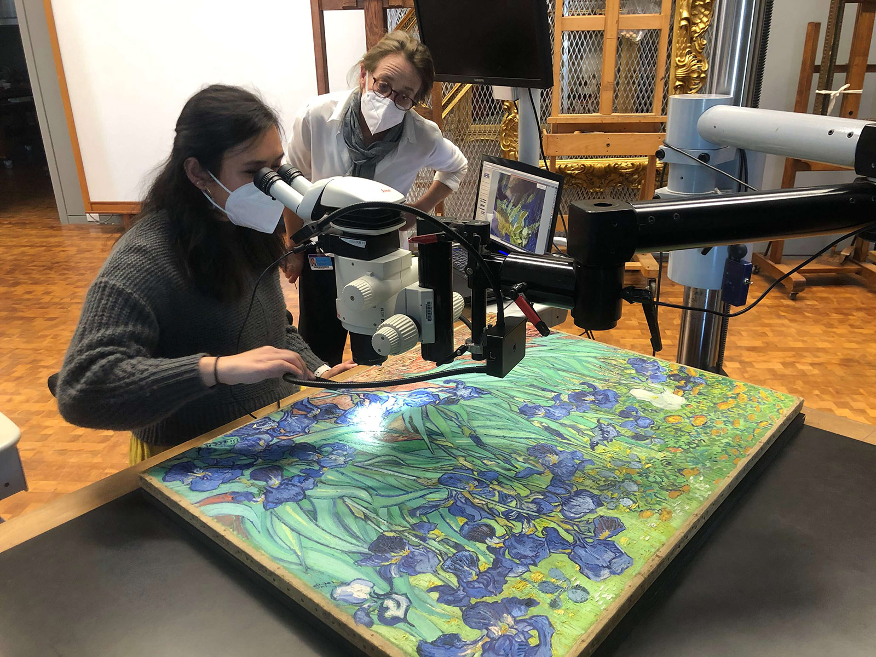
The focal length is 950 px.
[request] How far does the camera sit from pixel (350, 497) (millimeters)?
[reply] Approximately 1283 mm.
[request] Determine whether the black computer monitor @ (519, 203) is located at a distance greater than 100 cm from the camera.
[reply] Yes.
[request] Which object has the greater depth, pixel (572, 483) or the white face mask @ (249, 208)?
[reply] The white face mask @ (249, 208).
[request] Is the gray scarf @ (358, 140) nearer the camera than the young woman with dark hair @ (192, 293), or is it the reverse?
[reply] The young woman with dark hair.
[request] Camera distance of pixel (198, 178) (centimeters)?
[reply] Approximately 152.0 cm.
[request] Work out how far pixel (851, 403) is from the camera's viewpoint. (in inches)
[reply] Approximately 100.9 in.
